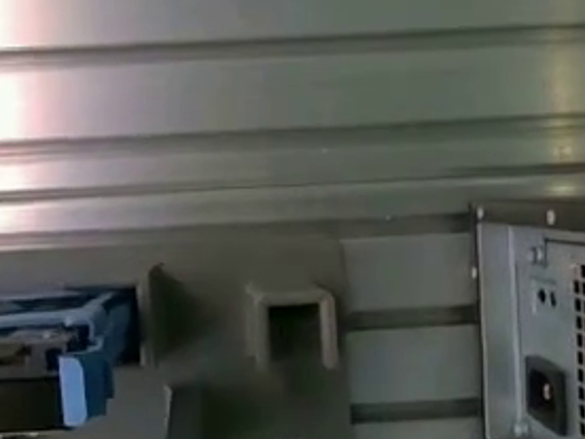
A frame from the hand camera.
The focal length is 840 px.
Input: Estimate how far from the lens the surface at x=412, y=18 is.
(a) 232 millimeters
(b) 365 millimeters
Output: (b)
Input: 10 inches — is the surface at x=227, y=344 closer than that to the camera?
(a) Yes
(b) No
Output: (b)
